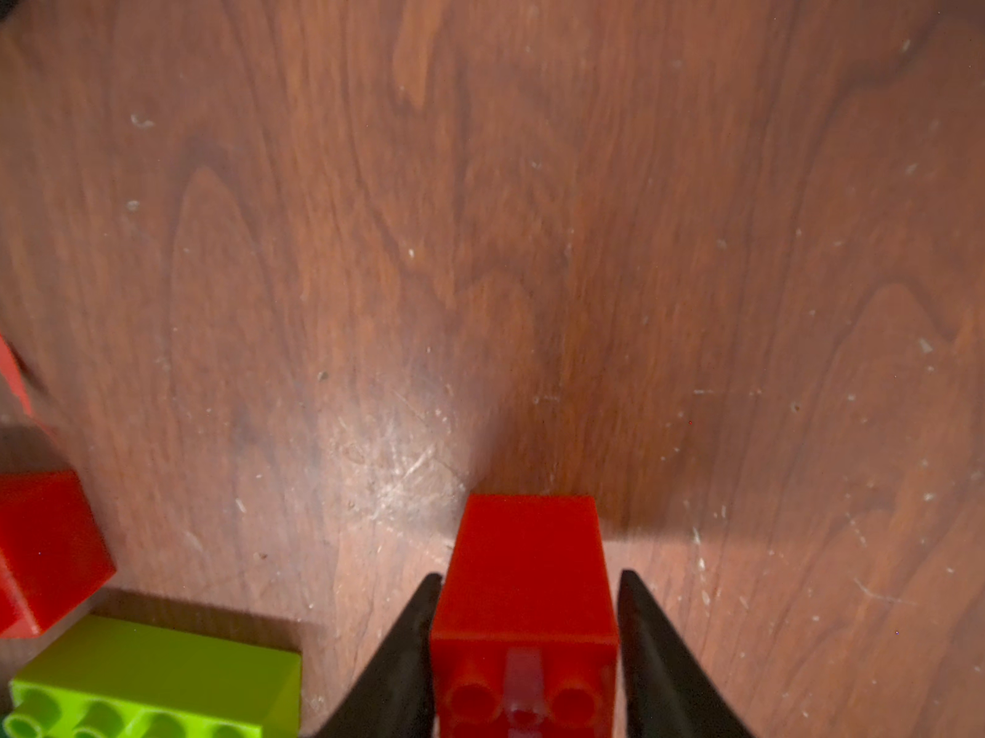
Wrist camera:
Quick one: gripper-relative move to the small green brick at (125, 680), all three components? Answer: Left: 4 inches, down: 1 inch and back: 0 inches.
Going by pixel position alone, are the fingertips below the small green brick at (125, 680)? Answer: No.
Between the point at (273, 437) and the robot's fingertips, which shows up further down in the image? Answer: The robot's fingertips are further down in the image.
